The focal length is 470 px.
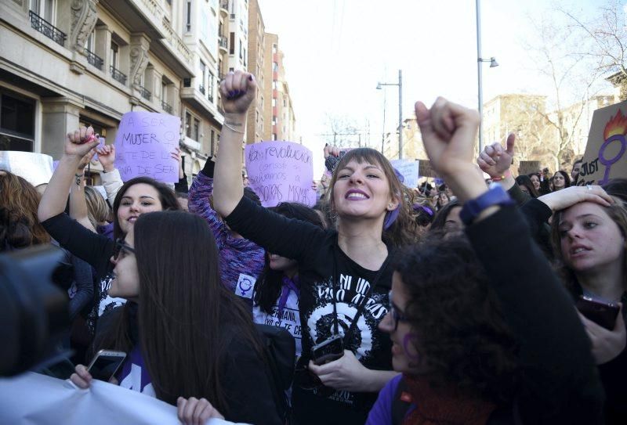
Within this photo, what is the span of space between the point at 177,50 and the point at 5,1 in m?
12.7

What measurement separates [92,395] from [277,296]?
133cm

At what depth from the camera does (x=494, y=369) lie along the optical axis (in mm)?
1189

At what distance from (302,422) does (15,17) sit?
11.9 meters

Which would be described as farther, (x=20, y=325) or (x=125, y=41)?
(x=125, y=41)

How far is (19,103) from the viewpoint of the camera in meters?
12.1

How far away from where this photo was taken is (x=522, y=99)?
2530cm

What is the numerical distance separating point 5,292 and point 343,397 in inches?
63.5

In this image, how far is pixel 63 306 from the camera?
2.28 ft

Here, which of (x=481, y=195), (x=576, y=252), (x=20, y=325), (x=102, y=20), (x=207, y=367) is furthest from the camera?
(x=102, y=20)

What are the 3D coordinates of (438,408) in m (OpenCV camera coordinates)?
(0.34, 0.53, 1.27)

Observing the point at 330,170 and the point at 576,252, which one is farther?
the point at 330,170

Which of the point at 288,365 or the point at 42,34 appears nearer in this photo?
the point at 288,365

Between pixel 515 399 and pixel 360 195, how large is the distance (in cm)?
122

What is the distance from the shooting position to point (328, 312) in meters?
2.01

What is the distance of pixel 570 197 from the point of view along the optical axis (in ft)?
6.84

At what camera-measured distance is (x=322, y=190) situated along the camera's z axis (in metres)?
8.17

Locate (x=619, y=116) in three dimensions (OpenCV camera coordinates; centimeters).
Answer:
(241, -76, 370)

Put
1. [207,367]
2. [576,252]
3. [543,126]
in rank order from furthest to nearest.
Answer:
[543,126] > [576,252] > [207,367]

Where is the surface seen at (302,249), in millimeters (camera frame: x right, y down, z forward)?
(-49, 170, 2168)

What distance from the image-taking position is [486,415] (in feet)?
4.02

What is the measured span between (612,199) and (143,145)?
12.7 feet

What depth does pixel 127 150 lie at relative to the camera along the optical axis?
451cm
